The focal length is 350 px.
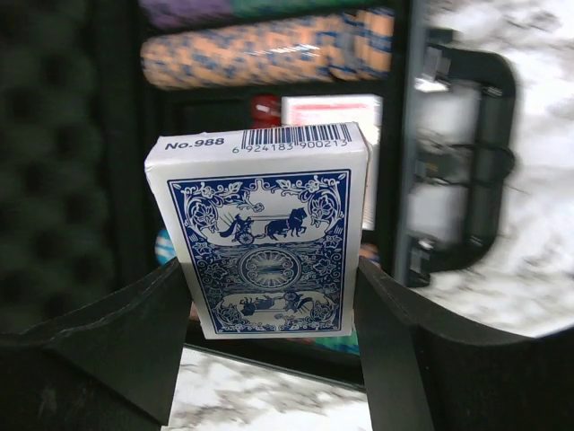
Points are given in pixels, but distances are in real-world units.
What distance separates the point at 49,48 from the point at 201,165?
0.229 meters

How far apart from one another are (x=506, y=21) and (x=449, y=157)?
0.091m

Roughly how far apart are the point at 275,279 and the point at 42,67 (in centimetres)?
24.1

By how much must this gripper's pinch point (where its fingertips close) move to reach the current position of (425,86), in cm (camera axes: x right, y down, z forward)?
(8.5, -9.5, 5.1)

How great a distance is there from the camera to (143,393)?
0.297 ft

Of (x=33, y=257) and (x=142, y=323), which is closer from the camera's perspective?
(x=142, y=323)

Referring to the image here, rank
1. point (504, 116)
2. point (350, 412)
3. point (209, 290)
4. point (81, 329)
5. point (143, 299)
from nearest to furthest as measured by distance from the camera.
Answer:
point (81, 329), point (143, 299), point (209, 290), point (504, 116), point (350, 412)

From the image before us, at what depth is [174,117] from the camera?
0.946 ft

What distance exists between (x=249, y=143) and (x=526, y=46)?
212 mm

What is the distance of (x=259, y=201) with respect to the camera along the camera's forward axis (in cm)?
10.8

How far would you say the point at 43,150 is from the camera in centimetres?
25.3

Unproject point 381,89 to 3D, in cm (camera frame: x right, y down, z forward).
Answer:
(5.9, -8.3, 22.4)

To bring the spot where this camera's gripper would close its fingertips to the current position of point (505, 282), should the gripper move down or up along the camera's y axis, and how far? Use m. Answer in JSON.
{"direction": "down", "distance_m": 0.026}

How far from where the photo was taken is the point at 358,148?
3.92 inches

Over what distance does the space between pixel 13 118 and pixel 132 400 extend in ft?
0.794

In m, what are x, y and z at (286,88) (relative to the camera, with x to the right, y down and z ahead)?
(-0.002, -0.094, 0.250)

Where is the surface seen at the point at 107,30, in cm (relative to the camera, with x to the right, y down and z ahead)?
(-13.6, -14.1, 25.9)

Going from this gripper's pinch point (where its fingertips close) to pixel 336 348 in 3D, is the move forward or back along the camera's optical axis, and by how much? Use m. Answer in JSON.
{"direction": "forward", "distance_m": 0.106}

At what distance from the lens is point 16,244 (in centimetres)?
24.6

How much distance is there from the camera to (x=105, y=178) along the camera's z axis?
286mm

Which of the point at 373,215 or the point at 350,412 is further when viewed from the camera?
the point at 350,412

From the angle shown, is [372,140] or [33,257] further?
[33,257]

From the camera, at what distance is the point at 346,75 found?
0.737ft

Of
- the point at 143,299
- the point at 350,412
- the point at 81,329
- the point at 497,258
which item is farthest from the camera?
the point at 350,412

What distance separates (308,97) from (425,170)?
9.4cm

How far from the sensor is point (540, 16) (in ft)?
0.694

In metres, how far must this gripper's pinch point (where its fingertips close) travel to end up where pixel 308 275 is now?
0.026
